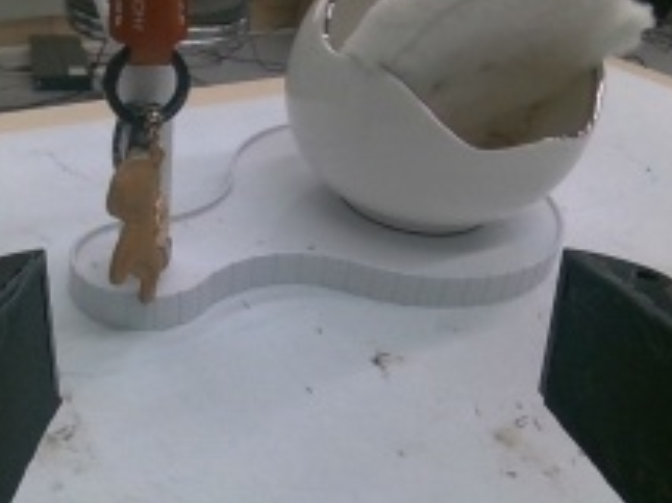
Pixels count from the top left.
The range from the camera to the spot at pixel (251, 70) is 235.3 centimeters.
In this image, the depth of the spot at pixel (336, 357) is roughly 25.5 centimeters.
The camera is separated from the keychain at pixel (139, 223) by 23.6 centimeters.
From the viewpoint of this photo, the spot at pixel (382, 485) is 20.7 centimeters away.
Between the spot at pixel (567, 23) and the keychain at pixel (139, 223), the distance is 17.2 centimeters.
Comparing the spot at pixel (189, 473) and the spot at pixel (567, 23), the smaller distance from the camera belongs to the spot at pixel (189, 473).
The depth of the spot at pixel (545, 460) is 23.1 centimeters.
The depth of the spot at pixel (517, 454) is 23.1 centimeters.
